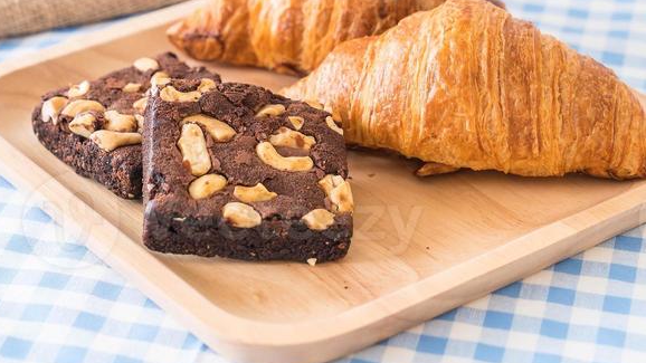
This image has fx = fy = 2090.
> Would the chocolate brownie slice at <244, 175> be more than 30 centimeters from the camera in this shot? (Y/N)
Y.
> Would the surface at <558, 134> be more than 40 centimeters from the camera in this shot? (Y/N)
Y.
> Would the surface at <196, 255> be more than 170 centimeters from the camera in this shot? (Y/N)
N.
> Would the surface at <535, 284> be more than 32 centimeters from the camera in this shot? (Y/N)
Y.
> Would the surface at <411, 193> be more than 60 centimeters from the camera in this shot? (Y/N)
Y.
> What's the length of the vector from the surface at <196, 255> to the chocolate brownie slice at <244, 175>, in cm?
3.3
